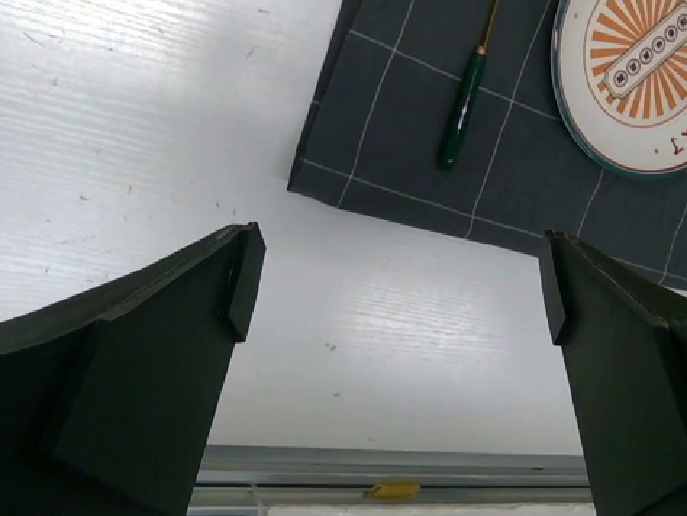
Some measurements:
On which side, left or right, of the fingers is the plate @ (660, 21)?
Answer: right
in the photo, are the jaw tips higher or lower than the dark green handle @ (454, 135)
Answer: lower
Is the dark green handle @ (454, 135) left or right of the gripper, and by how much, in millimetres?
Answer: right by 28 millimetres
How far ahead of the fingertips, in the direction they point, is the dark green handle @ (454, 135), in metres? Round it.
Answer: 0.19 metres
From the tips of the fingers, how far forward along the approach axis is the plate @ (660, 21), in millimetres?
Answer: 291 millimetres
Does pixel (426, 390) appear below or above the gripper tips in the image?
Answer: below
